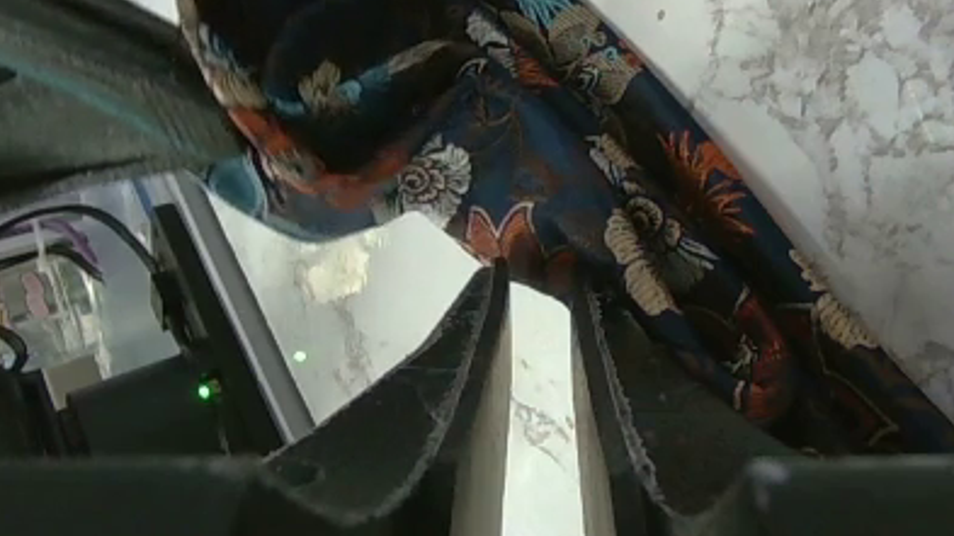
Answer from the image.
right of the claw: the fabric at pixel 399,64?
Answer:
no
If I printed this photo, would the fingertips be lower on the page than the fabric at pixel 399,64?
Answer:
Yes.
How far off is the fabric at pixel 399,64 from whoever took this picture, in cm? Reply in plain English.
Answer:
Looking through the camera, the fabric at pixel 399,64 is about 15.5cm away.
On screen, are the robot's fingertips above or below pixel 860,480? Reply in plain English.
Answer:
In the image, the robot's fingertips are above pixel 860,480.
